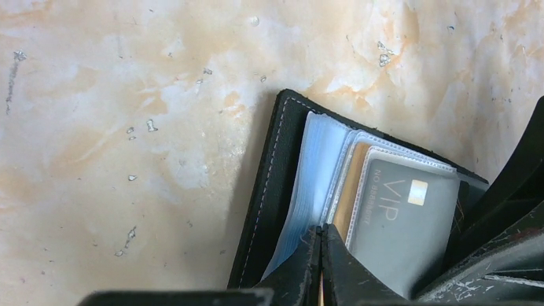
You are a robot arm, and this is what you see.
Input: Tell me the sideways offset of the card holder at pixel (277, 171) relative to the end effector. Answer in centimeters. Return JSON. Use signs: + is right.
Output: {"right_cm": -1.8}
